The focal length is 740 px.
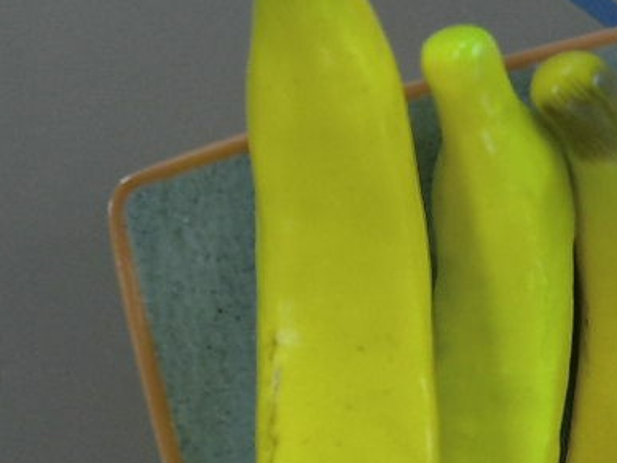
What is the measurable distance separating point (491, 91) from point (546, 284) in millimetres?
45

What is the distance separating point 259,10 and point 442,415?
0.097 metres

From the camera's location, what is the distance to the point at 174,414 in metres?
0.170

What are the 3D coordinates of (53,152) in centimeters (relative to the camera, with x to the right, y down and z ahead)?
(-7.9, -2.4, 22.7)

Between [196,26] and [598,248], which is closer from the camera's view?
[598,248]

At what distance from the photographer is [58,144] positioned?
0.748 ft

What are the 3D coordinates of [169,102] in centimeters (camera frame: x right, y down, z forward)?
(-4.4, -4.1, 23.5)

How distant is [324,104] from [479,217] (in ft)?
0.164

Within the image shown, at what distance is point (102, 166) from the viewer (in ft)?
0.753

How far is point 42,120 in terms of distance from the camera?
0.748 feet

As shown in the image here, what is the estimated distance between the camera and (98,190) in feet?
0.750

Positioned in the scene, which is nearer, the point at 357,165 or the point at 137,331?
the point at 357,165

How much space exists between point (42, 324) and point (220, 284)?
7.6cm

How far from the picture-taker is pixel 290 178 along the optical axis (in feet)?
0.448

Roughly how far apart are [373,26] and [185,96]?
110 mm

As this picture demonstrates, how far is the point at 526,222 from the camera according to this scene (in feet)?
0.535

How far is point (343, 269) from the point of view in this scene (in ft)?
0.429

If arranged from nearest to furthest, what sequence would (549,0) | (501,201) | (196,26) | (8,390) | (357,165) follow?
(357,165), (501,201), (8,390), (196,26), (549,0)

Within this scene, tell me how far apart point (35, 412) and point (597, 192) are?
0.167 metres

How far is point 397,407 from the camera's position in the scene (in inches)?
5.03

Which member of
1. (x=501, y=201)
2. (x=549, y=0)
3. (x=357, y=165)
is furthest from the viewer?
(x=549, y=0)

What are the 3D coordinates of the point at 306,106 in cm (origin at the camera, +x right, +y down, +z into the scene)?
(0.0, -2.3, 13.5)
